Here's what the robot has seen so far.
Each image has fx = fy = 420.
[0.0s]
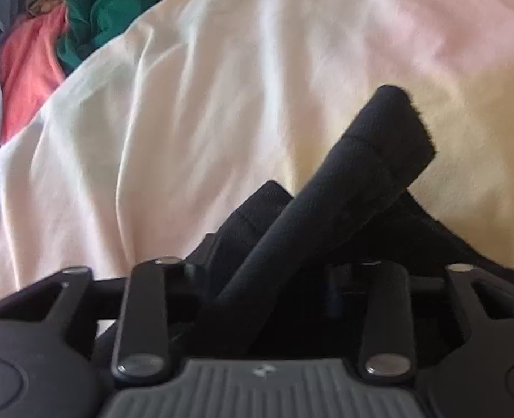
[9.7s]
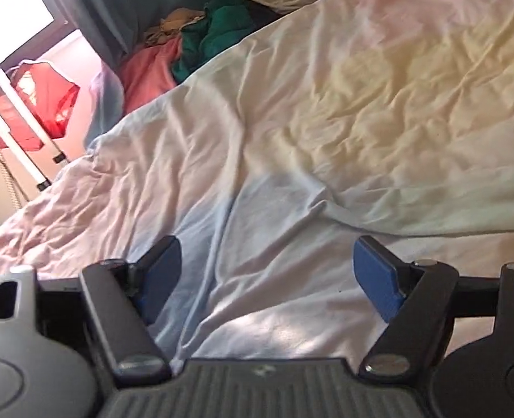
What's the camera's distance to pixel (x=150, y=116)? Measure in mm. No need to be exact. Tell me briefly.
Approximately 695 millimetres.
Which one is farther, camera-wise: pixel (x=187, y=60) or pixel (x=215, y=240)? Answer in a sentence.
I think pixel (x=187, y=60).
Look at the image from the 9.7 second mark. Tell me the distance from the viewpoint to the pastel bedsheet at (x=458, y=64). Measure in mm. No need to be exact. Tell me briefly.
432 millimetres or so.
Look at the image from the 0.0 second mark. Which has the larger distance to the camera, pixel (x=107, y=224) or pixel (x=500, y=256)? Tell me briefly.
Pixel (x=107, y=224), by depth.
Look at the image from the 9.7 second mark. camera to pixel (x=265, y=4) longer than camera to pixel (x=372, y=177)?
Yes.
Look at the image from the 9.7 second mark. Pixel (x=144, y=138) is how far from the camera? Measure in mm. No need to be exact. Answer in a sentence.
It's 661 millimetres away.
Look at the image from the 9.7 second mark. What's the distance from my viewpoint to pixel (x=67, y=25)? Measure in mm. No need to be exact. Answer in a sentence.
I'd estimate 1625 millimetres.
